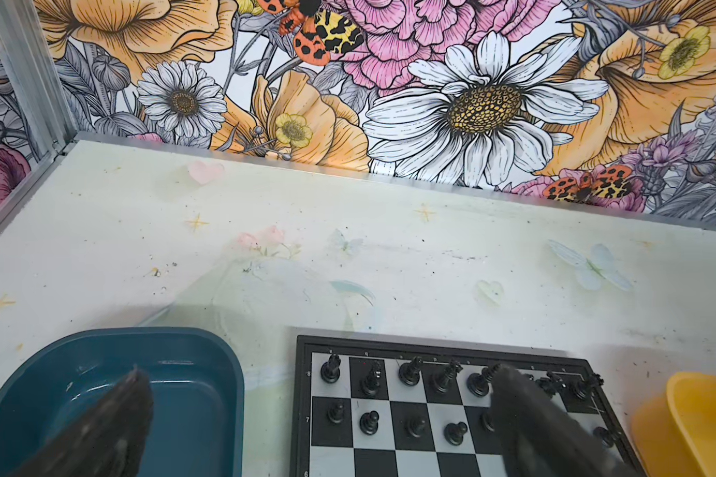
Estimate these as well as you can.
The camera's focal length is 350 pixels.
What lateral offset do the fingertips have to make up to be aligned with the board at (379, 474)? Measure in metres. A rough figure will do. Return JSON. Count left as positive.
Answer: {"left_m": -0.01}
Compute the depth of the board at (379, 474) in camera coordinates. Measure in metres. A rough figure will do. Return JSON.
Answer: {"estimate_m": 0.06}
